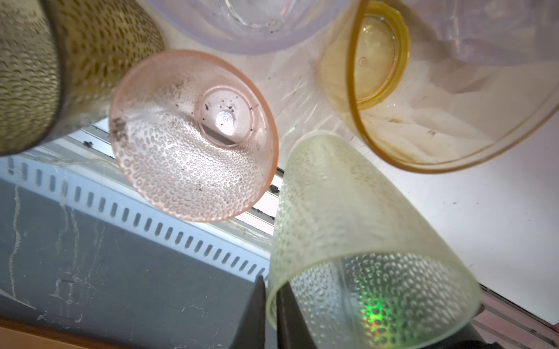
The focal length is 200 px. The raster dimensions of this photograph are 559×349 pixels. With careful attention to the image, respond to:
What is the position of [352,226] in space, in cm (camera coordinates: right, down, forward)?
(3.1, 1.8, 7.2)

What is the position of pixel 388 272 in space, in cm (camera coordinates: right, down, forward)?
(7.6, 5.9, 12.4)

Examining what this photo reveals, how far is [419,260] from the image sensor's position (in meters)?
0.120

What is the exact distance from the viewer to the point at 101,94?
7.6cm

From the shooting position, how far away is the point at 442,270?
4.48 inches

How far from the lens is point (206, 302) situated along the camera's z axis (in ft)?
0.806

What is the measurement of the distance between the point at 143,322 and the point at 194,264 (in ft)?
0.421

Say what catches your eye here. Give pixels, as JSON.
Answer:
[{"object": "pale green dimpled glass", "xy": [348, 226]}, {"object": "pink glass", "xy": [194, 136]}, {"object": "amber glass", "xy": [393, 76]}, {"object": "olive glass", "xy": [45, 66]}]

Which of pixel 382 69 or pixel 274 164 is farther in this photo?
pixel 382 69

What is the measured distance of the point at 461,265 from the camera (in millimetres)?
157

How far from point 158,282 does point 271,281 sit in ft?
0.700

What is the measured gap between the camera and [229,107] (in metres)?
0.154

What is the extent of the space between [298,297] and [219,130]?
0.126 meters

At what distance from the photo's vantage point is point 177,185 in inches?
4.49

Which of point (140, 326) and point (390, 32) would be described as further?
point (140, 326)

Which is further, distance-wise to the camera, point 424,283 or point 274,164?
point 424,283

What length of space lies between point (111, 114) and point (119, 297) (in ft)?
0.844

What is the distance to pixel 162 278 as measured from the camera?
0.746ft
